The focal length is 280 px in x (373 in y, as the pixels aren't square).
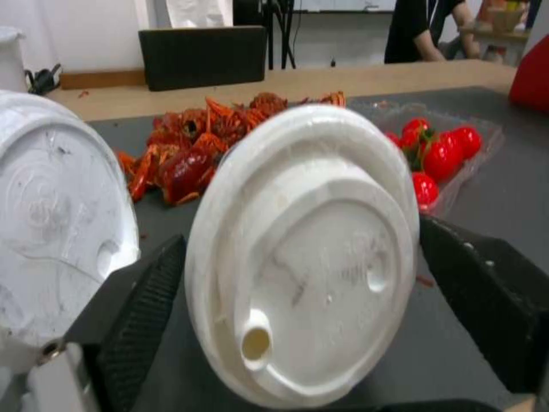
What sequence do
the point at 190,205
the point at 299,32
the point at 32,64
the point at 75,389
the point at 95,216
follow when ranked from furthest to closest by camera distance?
the point at 299,32
the point at 32,64
the point at 190,205
the point at 95,216
the point at 75,389

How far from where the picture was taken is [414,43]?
1.75 metres

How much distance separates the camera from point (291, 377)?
3.95 inches

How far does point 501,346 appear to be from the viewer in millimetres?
75

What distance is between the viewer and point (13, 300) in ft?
0.32

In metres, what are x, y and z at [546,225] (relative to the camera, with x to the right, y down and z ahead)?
(0.211, 0.010, 0.211)

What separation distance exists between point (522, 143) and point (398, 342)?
12.66 inches

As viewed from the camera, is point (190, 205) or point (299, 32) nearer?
point (190, 205)

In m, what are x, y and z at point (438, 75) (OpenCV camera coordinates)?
(0.369, -0.222, 0.610)

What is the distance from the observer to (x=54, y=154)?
113 mm

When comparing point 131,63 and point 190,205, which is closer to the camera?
point 190,205

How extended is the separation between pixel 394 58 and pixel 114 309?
2.13m

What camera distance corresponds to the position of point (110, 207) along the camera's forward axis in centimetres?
13.7

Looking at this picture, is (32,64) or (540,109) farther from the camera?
(32,64)

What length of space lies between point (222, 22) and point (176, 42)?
0.10 metres

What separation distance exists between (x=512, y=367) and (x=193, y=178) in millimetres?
213

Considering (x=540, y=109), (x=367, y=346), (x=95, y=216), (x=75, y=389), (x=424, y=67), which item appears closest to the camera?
(x=75, y=389)

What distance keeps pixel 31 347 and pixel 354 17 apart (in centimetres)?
302.9

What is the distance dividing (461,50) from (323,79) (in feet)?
5.00

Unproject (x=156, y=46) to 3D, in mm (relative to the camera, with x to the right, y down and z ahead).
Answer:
(-204, -214, 484)

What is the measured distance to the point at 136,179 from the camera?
234 millimetres

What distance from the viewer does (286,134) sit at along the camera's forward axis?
0.305 ft

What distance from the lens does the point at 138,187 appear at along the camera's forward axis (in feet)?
0.77
